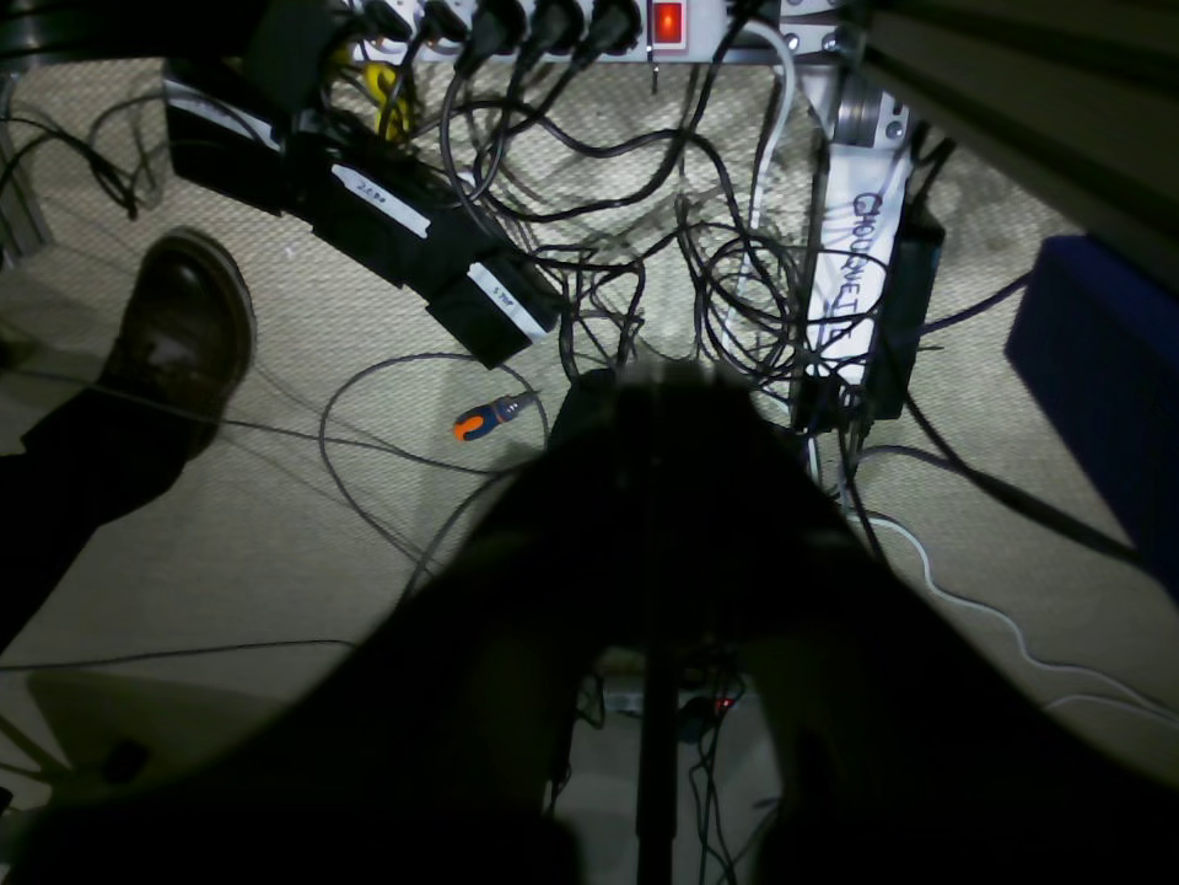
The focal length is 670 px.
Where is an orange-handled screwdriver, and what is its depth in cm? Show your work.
Location: (493, 418)
Opposite edges: (453, 434), (534, 394)
Size in the image = √((534 − 453)² + (434 − 394)²) = 90 px
True size ≈ 10.6 cm
Distance from the camera = focal length × true size / size in the image = 670 × 10.6 / 90 = 78.9 cm
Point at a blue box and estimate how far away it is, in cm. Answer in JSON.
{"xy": [1173, 407], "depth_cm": 14.5}
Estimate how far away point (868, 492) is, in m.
0.870
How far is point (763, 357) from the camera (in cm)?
71.4
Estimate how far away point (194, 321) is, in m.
0.667
